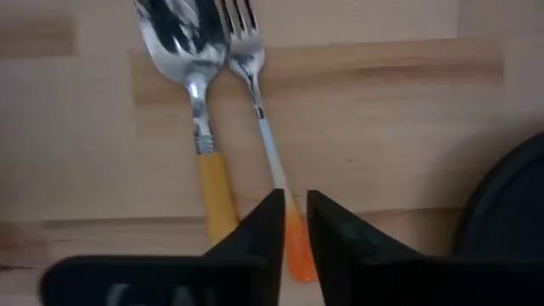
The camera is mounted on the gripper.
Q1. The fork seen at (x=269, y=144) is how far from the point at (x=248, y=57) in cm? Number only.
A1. 4.5

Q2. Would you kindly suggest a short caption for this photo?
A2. Spoon and fork on a wooden surface

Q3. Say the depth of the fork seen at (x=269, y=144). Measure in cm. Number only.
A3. 14.6

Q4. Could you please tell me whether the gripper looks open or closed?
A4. Slightly open, with a narrow gap

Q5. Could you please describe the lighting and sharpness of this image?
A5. Dim lighting, somewhat soft and blurry

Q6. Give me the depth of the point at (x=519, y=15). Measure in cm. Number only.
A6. 14.0

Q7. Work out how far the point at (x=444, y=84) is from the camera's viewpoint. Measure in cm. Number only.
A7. 14.4

